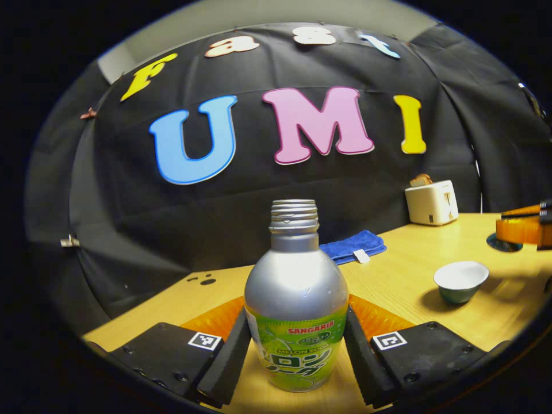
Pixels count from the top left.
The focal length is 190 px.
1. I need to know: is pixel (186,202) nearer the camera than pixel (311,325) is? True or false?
False.
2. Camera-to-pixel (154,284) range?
About 53.8 cm.
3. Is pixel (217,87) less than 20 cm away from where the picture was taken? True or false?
False.
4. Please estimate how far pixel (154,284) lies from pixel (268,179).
approx 62.7 cm
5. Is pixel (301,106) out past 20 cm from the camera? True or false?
True.
